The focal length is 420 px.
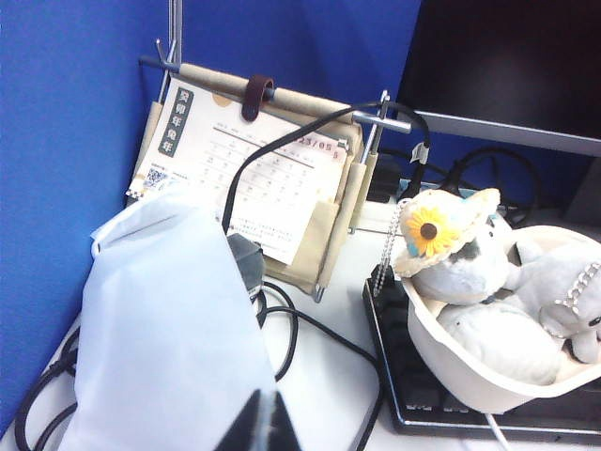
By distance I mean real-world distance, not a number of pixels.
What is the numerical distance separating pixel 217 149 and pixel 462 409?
0.886ft

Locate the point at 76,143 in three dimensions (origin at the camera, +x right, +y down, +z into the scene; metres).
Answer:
(-0.152, -0.055, 0.280)

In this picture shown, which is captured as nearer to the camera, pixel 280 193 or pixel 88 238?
pixel 88 238

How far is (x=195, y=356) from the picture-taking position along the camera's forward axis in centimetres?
21.5

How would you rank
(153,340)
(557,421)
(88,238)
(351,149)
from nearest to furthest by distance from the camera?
1. (153,340)
2. (557,421)
3. (88,238)
4. (351,149)

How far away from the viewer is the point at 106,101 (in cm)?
32.0

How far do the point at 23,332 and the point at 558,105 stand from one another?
1.453ft

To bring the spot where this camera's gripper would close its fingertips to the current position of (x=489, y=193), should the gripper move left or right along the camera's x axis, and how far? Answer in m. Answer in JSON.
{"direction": "right", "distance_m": 0.111}

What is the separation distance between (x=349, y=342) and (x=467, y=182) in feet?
1.09

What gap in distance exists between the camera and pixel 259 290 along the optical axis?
1.152ft

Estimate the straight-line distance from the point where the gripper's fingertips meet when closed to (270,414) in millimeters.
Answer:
9

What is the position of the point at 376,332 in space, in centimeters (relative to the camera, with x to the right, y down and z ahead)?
(5.0, 7.9, 31.9)

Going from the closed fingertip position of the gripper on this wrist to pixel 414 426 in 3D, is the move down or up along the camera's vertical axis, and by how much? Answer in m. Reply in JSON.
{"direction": "down", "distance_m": 0.081}

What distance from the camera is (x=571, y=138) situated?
39.5cm

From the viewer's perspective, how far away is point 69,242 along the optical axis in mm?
285

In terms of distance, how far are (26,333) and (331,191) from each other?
228 mm

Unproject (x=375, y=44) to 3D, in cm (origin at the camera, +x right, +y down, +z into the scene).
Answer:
(7.7, -21.0, 49.3)

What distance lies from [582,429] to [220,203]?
30.3 centimetres

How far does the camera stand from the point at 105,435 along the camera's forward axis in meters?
0.19

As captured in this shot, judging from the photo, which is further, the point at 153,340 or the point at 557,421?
the point at 557,421

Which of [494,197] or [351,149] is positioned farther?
[351,149]

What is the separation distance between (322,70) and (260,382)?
0.40 m

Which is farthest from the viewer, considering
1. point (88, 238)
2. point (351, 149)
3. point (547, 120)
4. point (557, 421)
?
point (547, 120)

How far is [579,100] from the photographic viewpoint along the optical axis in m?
0.38

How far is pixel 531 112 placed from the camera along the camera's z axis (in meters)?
0.39

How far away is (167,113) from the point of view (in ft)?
1.24

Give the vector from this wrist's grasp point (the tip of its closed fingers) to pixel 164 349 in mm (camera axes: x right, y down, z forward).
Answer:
(-64, 25, 124)
